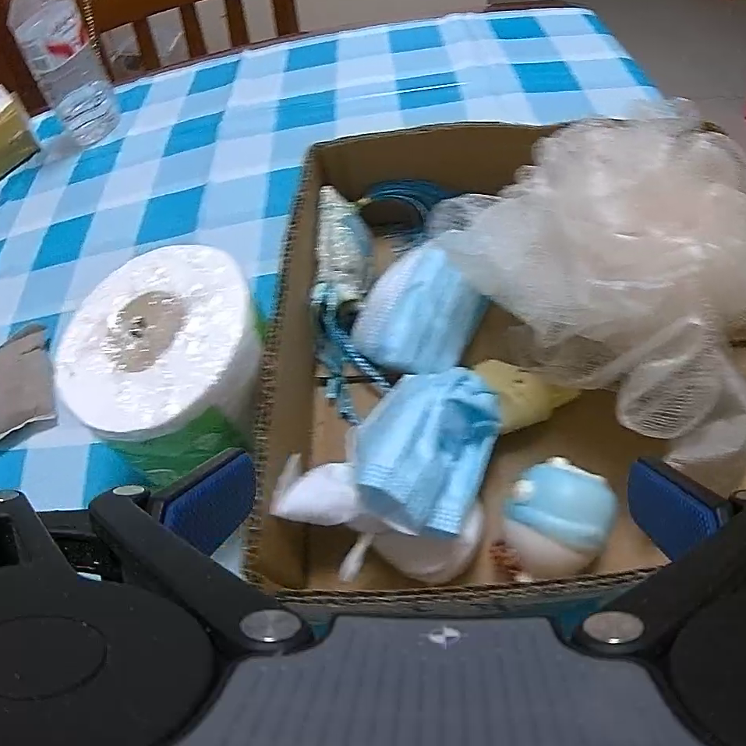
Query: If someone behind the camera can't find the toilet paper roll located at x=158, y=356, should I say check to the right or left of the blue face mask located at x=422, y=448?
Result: Left.
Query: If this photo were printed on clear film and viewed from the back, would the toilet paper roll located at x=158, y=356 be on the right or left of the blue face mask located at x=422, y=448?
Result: Right.
